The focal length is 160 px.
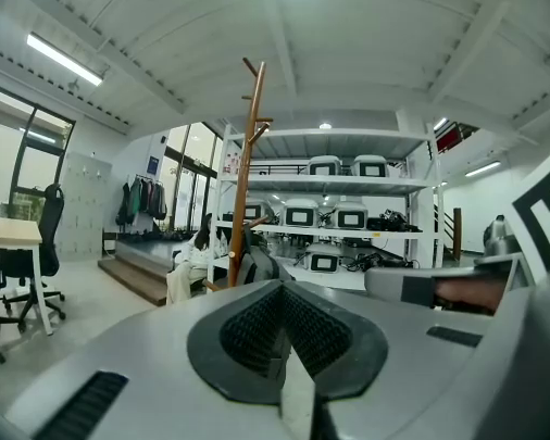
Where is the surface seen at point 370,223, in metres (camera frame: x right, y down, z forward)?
(0.866, 0.043, 1.377)

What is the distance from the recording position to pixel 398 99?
1492mm

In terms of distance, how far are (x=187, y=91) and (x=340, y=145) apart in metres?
2.380

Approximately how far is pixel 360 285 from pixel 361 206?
0.628 meters

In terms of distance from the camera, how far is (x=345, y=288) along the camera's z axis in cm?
108.9

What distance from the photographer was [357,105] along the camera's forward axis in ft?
5.516

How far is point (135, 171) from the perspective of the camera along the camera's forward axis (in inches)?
127.28

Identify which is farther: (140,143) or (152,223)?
(152,223)

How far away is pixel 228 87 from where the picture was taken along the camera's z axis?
6.077ft

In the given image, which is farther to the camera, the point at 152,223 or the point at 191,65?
the point at 152,223

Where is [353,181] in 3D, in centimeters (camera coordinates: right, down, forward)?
(59.4, -27.9, 113.9)

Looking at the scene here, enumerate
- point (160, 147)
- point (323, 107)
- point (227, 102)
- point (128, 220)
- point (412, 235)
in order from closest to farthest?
point (412, 235) → point (323, 107) → point (227, 102) → point (128, 220) → point (160, 147)

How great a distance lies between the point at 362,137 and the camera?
3.954 feet

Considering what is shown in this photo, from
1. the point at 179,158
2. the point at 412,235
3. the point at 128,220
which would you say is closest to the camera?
the point at 412,235

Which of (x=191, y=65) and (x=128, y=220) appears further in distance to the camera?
(x=128, y=220)

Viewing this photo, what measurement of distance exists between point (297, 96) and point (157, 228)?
4.891 m

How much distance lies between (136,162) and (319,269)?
4.610 meters

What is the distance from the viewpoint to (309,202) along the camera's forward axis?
131.7cm

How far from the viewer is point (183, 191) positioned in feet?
17.550

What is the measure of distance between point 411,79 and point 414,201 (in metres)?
1.565

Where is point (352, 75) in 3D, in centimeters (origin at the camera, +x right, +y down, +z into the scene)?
(95.8, -175.2, 144.6)

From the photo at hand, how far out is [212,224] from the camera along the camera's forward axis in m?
1.426

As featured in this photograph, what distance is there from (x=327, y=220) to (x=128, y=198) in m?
4.222
